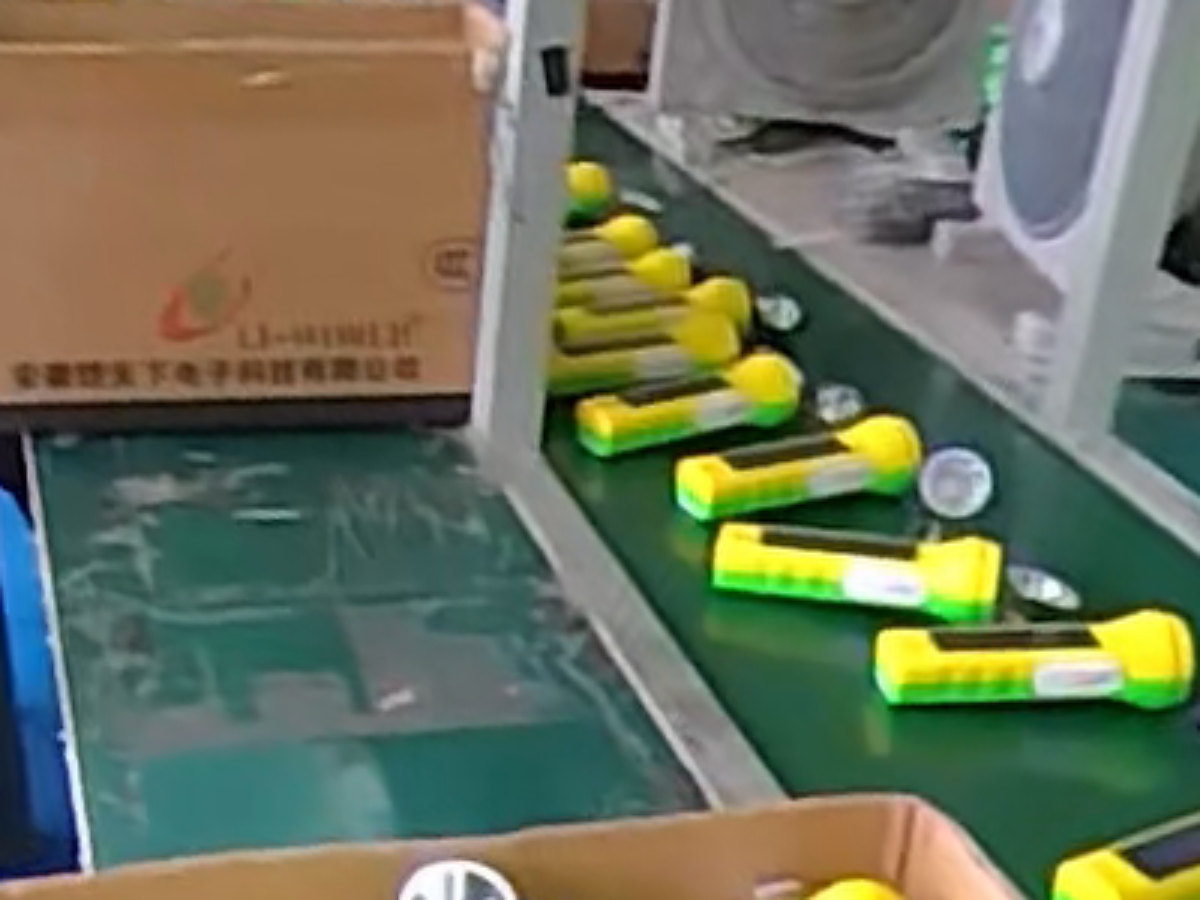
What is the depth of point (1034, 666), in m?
1.06
